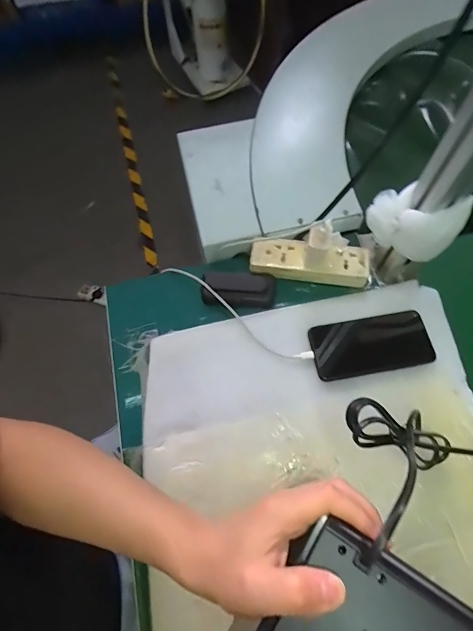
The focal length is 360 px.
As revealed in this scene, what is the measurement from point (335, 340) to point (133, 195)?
137.5cm

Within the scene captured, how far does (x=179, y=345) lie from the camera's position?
1.632 feet

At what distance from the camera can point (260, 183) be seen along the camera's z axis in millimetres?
759

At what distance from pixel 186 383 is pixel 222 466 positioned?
0.369 feet

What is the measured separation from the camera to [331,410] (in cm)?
45.9

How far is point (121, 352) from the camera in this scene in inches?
20.15

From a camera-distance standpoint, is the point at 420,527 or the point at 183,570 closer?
the point at 183,570

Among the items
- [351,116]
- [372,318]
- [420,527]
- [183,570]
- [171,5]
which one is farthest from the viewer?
[171,5]

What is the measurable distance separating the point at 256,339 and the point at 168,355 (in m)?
0.121

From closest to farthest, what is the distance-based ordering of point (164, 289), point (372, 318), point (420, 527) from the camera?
point (420, 527) < point (372, 318) < point (164, 289)

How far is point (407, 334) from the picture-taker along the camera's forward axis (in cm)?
48.5

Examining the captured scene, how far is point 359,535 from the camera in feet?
0.803

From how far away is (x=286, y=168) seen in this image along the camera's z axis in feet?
2.624

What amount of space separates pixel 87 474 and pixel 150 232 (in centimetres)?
146.3

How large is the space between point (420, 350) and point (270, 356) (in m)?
0.196

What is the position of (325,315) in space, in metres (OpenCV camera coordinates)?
(0.123, 0.000, 0.501)

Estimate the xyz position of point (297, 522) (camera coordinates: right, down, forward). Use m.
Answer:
(0.042, 0.141, 0.250)

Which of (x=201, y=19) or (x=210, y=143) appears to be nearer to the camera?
(x=210, y=143)

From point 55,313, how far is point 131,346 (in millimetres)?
1018

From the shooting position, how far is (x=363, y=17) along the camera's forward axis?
30.74 inches

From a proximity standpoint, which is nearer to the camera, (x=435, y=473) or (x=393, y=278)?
(x=435, y=473)

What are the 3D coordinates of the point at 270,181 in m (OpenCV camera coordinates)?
(0.073, -0.286, 0.781)

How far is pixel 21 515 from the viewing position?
0.315 metres
